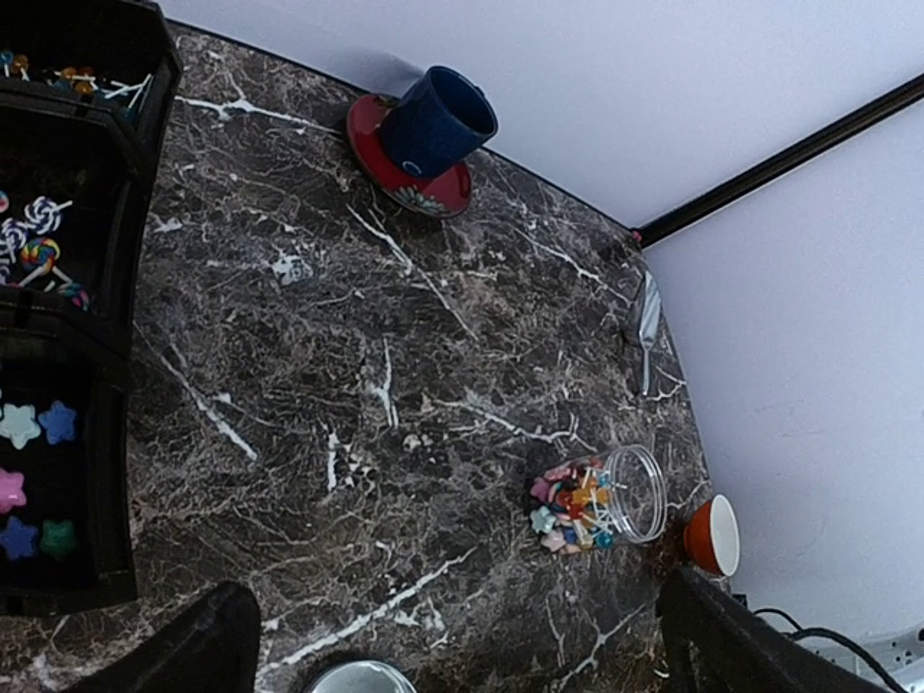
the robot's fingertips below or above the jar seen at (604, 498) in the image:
below
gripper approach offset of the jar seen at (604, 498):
236 mm
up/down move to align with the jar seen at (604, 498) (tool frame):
179 mm down
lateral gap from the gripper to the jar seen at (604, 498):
122 mm right
